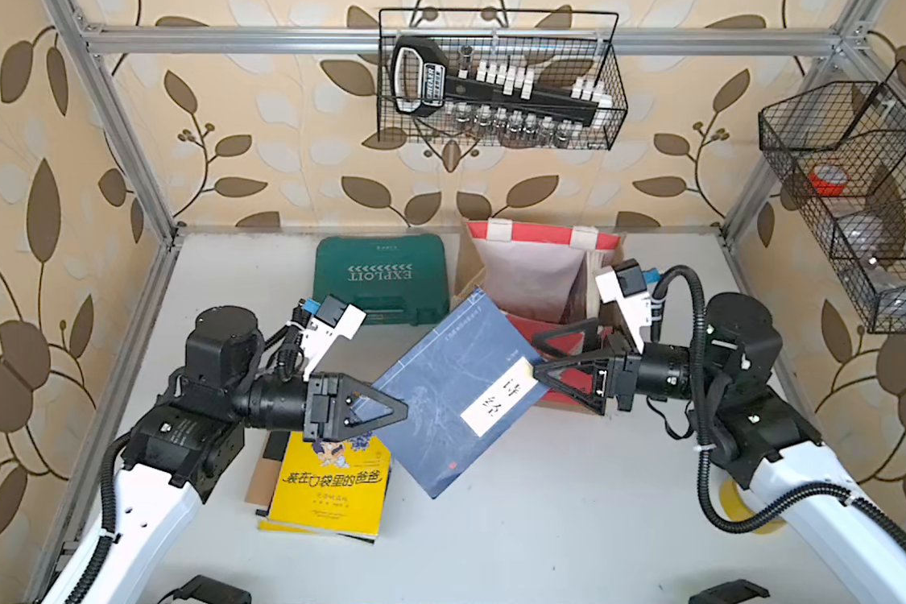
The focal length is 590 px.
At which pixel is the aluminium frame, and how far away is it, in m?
(98, 40), 0.924 m
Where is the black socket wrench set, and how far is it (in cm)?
(496, 93), 84.5 cm
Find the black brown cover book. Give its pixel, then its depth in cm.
(261, 487), 79.1 cm
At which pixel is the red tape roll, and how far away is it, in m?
(826, 179), 0.818 m
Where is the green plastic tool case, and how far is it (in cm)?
(402, 278), 107.8 cm
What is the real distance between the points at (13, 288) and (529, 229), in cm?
73.4
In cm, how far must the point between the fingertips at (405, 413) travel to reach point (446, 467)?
6.9
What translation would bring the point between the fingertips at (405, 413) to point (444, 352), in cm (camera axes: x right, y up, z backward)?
4.0, 6.2, -0.8
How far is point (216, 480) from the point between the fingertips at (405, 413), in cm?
19.1
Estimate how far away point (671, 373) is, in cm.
59.5
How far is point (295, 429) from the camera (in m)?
0.582
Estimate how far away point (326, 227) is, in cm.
125.1
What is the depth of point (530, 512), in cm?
87.4
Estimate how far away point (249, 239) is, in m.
1.218
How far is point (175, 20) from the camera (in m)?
0.941
